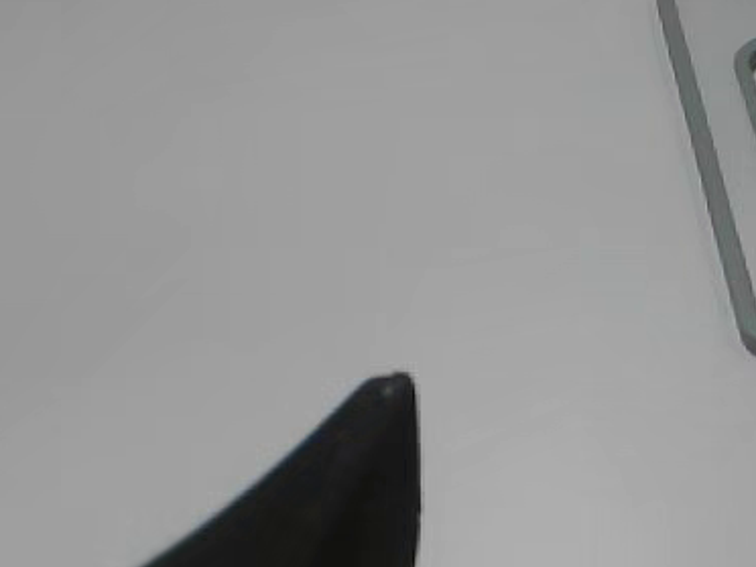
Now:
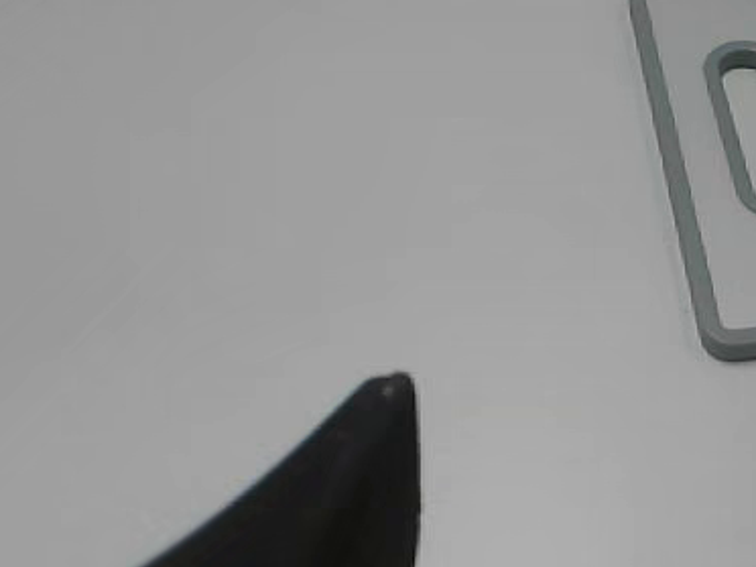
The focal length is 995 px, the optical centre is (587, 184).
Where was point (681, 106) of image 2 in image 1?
[713, 104]
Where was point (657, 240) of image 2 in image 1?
[693, 239]
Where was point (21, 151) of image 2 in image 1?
[63, 171]
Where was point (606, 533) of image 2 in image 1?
[653, 535]
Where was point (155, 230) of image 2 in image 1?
[196, 245]
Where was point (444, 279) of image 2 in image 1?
[481, 284]
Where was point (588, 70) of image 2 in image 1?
[618, 70]
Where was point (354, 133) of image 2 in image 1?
[388, 142]
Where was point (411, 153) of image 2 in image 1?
[444, 160]
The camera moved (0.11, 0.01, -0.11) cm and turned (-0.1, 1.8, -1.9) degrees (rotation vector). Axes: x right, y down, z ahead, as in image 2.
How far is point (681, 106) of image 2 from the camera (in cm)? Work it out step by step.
Match in image 1: (713, 104)
Lens distortion: small
With the camera's turn undone = (713, 104) rotated by (0.1, -1.8, 1.9) degrees = (684, 106)
Parallax in x = 684 - 681 = 3 px, too small to triangulate
Depth by eye: about 45.8 cm
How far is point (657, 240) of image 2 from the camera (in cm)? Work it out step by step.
Match in image 1: (693, 239)
Lens distortion: small
With the camera's turn undone = (693, 239) rotated by (0.1, -1.8, 1.9) degrees = (660, 240)
Parallax in x = 660 - 657 = 3 px, too small to triangulate
Depth by eye: about 41.8 cm
